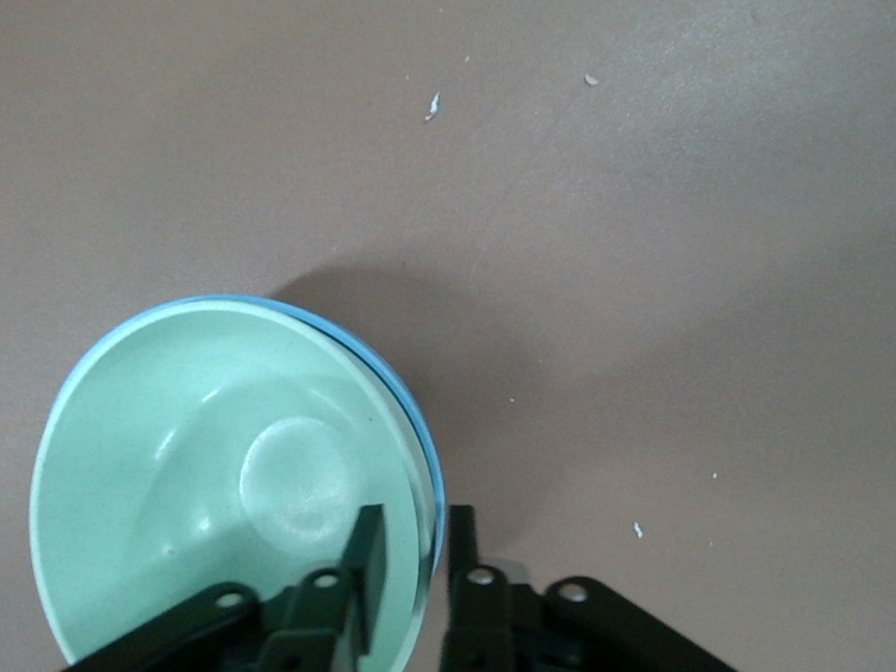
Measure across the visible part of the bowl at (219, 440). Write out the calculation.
Real size ≈ 12.1 cm
Opposite edges: (34, 475), (442, 488)
Size in pixels = √((442 - 34)² + (488 - 475)²) = 408 px
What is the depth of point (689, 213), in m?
0.200
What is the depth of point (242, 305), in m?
0.154
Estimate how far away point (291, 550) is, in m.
0.211
